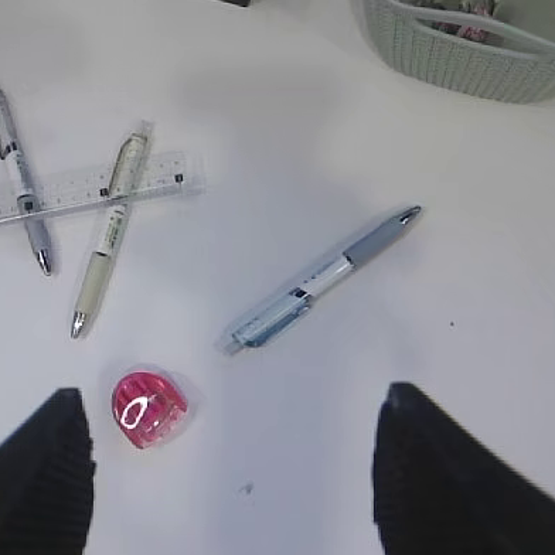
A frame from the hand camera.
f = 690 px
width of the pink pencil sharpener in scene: 39 millimeters
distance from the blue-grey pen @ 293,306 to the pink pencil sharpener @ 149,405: 102 millimeters
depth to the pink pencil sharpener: 402 millimeters
